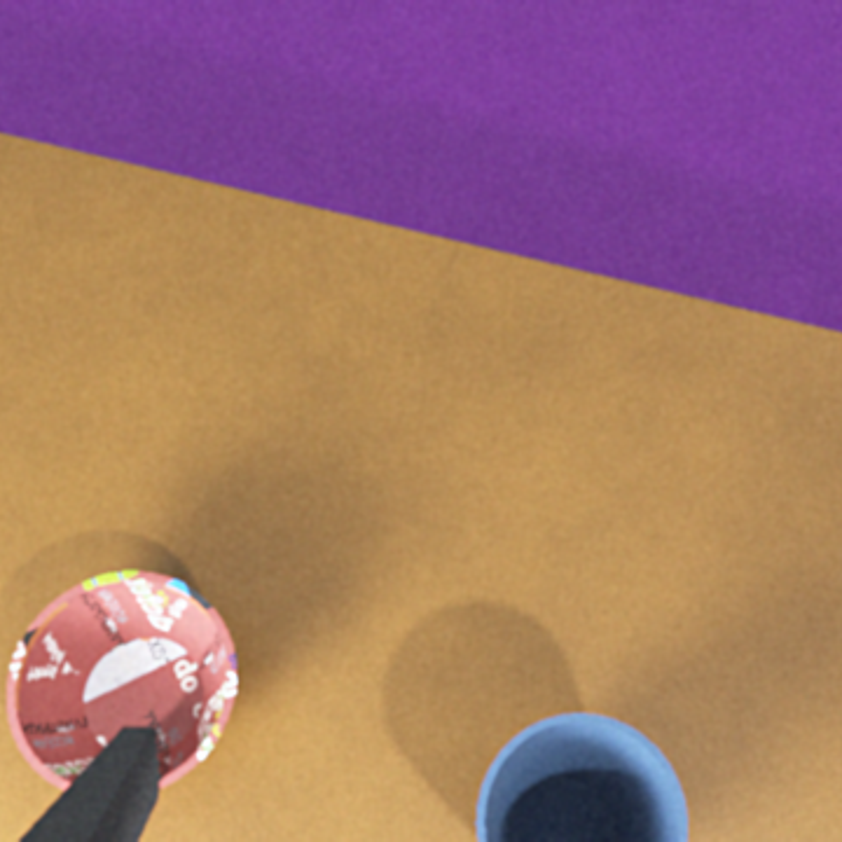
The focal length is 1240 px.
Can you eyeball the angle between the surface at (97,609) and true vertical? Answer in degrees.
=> 23°.
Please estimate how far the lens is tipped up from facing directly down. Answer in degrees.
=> 21°.
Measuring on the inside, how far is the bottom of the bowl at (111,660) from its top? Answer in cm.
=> 4.0cm.
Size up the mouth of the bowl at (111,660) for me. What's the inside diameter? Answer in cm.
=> 9.1cm.
